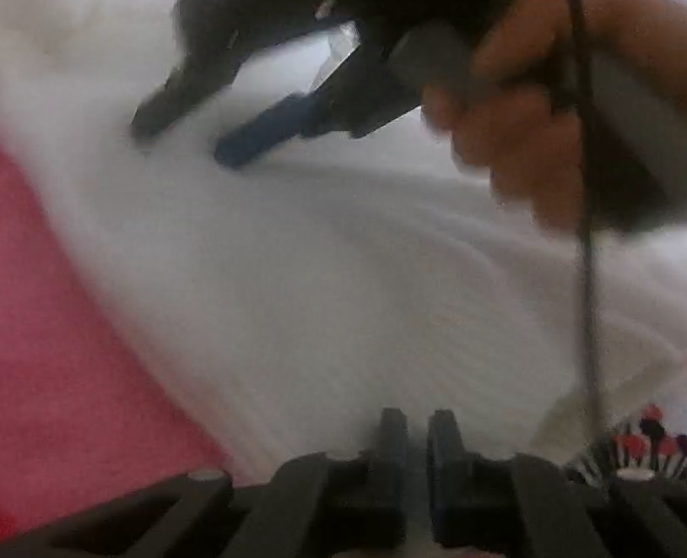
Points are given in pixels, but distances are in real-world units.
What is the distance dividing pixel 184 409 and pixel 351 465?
64mm

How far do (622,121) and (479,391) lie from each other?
0.085 metres

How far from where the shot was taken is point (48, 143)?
0.248 meters

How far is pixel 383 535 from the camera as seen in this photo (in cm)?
9.6

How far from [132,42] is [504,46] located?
0.986 ft

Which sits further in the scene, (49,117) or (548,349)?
(49,117)

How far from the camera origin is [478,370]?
0.585ft

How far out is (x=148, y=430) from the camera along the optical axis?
14.6cm

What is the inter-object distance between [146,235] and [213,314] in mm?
49

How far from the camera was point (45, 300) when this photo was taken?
0.577 ft

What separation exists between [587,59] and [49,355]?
6.61 inches

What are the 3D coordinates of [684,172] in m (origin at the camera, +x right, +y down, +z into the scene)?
(0.093, -0.030, 0.154)

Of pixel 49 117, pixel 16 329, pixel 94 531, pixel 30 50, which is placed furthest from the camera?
pixel 30 50

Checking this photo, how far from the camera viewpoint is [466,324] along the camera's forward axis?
7.61 inches

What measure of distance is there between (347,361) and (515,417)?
0.049 metres

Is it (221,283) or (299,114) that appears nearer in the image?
(221,283)

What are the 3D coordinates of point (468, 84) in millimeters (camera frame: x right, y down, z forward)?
(39, -62, 192)

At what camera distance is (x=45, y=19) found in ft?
1.159

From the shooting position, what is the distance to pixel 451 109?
20.2 centimetres

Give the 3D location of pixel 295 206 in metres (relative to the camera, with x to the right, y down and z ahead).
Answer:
(-0.019, -0.028, 0.242)

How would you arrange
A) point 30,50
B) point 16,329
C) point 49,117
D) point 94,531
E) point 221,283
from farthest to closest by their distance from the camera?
point 30,50 > point 49,117 > point 221,283 > point 16,329 > point 94,531

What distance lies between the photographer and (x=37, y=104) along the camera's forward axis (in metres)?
0.279
